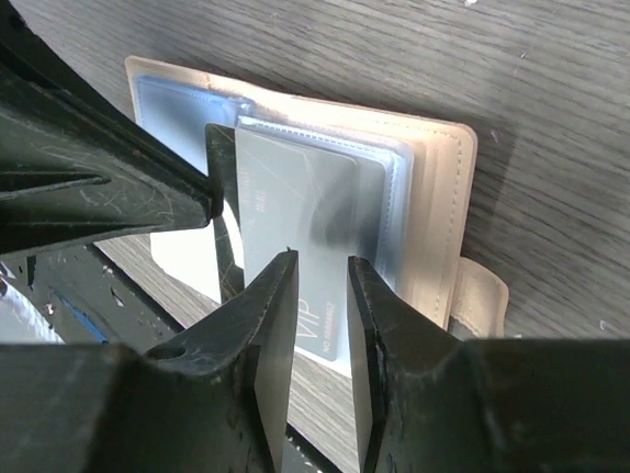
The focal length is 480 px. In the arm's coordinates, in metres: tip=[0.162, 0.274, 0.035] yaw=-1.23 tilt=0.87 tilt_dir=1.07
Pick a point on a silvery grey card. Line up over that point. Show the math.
Silvery grey card: at (297, 193)
Going straight down, the gripper lands at: (336, 256)
Offset right in the image ~ -0.015 m
Offset up in the image ~ 0.019 m
Image right, in the arm's axes = (cos(yaw), sin(yaw)) = (cos(-1.23), sin(-1.23)) = (0.334, -0.942)
Image up, in the arm's axes = (-sin(yaw), cos(yaw)) = (0.942, 0.334)
Move = offset right * image right + offset up * image up = -0.015 * (0.334, -0.942) + 0.019 * (0.942, 0.334) = (0.013, 0.020) m
New position = tip + move = (0.162, 0.274) + (0.013, 0.020) = (0.175, 0.294) m
Distance to move = sqrt(0.013**2 + 0.020**2) = 0.024 m
Lined up before the move (within 0.02 m)? 0.024 >= 0.02, so no
